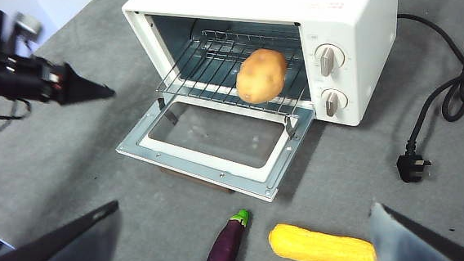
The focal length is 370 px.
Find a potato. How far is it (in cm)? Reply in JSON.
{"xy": [260, 80], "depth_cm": 49.1}
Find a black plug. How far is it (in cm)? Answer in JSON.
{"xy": [411, 164], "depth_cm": 46.7}
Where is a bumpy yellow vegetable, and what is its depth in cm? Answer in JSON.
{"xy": [298, 244], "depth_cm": 43.2}
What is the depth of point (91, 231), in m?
0.106
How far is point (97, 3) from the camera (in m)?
1.058
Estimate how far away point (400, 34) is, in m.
0.666
